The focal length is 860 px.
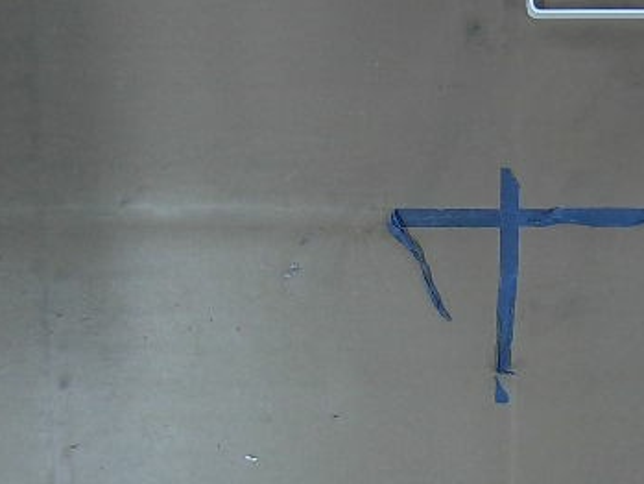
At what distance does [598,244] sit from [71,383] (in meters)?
0.30

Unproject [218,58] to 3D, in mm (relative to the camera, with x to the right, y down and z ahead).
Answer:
(-53, -96, 468)

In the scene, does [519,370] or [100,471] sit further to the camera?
[100,471]

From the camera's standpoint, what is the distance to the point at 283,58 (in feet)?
1.52

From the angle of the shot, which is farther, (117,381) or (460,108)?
(117,381)

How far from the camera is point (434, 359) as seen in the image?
463 millimetres

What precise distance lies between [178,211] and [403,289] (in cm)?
12.8

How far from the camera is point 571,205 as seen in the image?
1.477 feet

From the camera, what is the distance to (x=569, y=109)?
44.8 cm

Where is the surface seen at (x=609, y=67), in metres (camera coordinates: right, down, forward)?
(0.150, -0.092, 0.444)

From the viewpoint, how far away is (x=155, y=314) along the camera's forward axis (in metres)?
0.48

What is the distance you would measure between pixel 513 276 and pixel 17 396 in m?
0.28

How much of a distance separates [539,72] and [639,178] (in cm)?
7.7

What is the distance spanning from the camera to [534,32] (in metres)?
0.45

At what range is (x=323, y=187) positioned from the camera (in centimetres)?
46.5

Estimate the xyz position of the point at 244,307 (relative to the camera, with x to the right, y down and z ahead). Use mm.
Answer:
(-42, 36, 474)

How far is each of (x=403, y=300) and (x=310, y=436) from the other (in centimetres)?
9.2

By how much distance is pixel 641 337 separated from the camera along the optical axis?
0.45 metres

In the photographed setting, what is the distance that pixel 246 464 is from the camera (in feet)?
1.57

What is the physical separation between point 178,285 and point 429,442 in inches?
6.39
